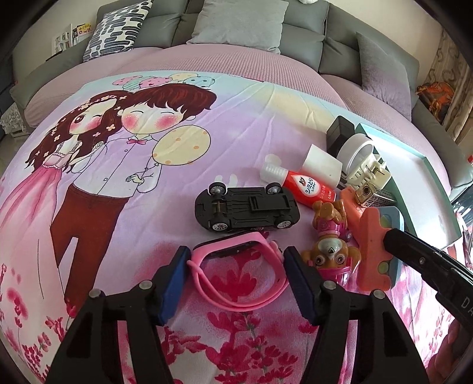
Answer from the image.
the black toy car located at (258, 208) actual length:
7 cm
depth to the black toy car located at (258, 208):
12 cm
the pink wristband located at (270, 251) depth from viewpoint:
12 cm
